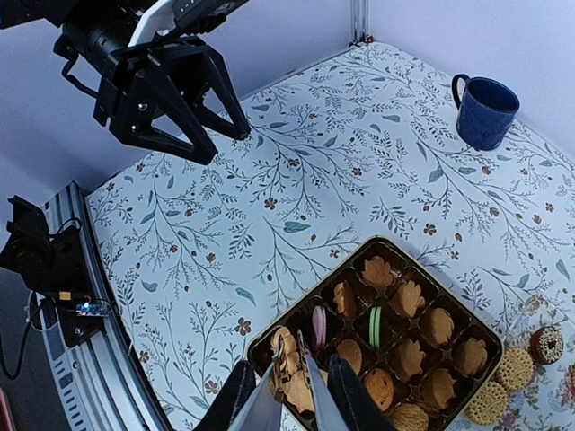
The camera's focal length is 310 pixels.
Looking at the image, how far left or right of the fingertips is the round golden cookie at <514, 373>?
23.4cm right

Looking at the image, how far left or right of the fingertips is the floral cloth at <352, 156>?
9.2cm right

tcp to the round golden cookie at <514, 373> along the approach axis, how far
7.3cm

how far till the fingertips are even with the floral cloth at <352, 156>
36.0cm

